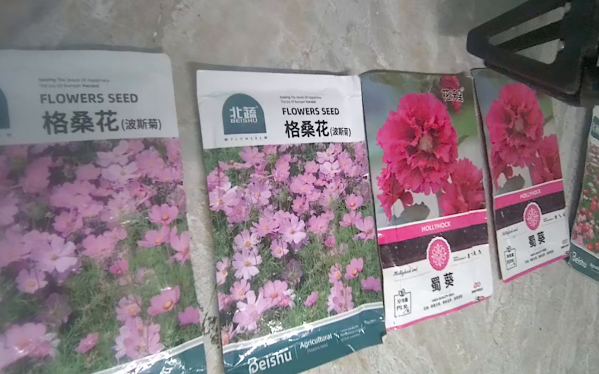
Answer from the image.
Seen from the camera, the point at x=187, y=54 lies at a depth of 21.9 cm.
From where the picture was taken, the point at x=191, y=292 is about 21.3 cm away.
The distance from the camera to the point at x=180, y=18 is 21.8 cm.
